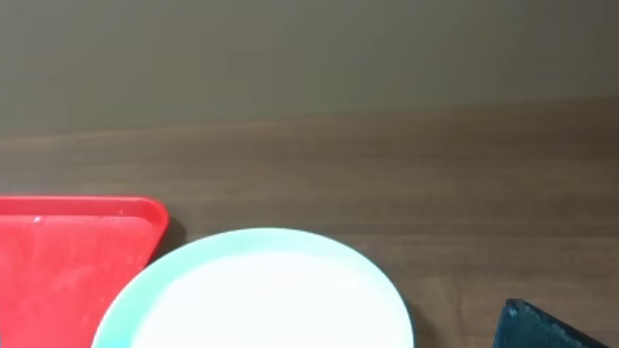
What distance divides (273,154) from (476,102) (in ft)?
0.787

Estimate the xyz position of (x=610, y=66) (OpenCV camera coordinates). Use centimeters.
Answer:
(31.7, -11.6, 58.2)

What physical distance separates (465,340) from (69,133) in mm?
539

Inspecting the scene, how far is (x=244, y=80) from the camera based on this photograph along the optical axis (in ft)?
1.977

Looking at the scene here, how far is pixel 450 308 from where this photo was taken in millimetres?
351

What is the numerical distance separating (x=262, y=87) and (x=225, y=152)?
0.096 meters

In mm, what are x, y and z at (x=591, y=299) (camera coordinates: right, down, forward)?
(173, 77, 352)

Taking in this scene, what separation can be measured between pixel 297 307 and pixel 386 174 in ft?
0.629

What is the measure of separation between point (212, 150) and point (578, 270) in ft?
1.168

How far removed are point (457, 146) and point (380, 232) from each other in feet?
0.541

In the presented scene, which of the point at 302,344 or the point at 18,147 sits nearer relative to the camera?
the point at 302,344

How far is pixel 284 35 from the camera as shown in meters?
0.573

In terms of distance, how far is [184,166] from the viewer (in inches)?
21.38

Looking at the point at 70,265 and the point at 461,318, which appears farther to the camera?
the point at 70,265

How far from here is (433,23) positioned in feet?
1.842

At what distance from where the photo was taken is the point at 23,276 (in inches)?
15.63

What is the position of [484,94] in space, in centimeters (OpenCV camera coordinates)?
(19.3, -9.0, 60.2)

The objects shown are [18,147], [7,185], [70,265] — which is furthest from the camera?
[18,147]

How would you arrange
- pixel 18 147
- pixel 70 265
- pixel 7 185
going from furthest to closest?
pixel 18 147, pixel 7 185, pixel 70 265

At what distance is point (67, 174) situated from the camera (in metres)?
0.545

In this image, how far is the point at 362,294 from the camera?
1.129 feet

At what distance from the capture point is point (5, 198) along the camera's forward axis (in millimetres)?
476

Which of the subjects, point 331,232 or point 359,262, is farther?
point 331,232
